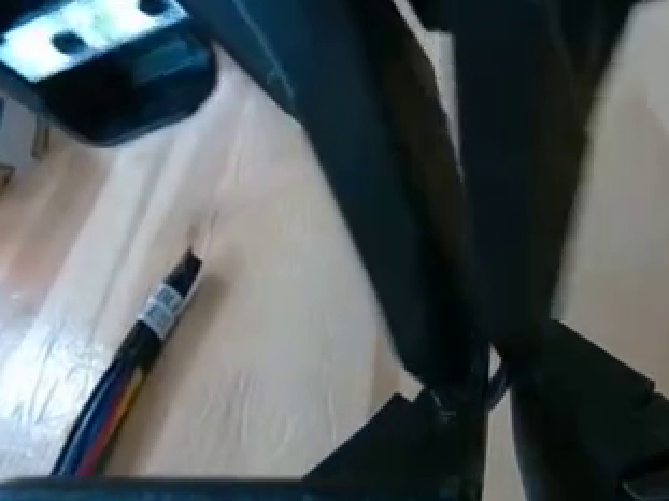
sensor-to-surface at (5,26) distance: 14 centimeters
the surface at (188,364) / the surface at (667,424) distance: 19 centimeters
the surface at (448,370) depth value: 8 centimeters
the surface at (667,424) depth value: 6 centimeters
